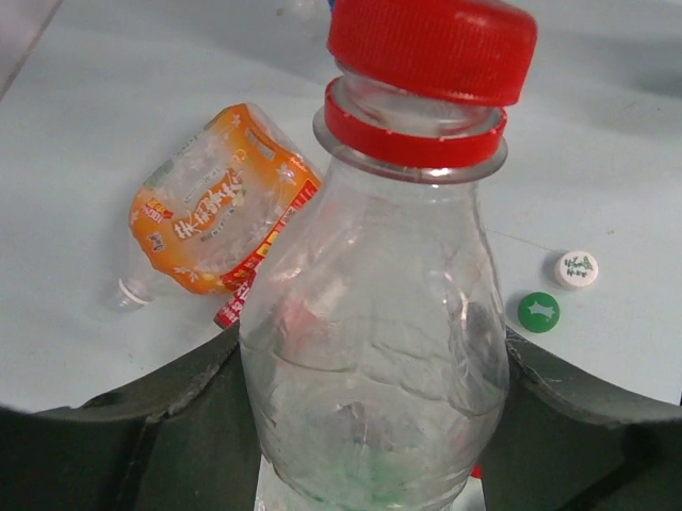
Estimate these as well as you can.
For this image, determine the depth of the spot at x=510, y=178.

37.5 cm

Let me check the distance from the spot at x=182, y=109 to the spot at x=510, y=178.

32.8 cm

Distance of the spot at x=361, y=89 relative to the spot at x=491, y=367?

6.0 cm

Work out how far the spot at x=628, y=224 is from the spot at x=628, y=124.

9.1 cm

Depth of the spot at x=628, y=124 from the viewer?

36.6 cm

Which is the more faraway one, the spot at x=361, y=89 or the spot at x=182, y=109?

the spot at x=182, y=109

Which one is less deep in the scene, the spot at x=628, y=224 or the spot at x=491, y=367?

the spot at x=491, y=367

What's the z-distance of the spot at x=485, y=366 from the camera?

8.9 cm

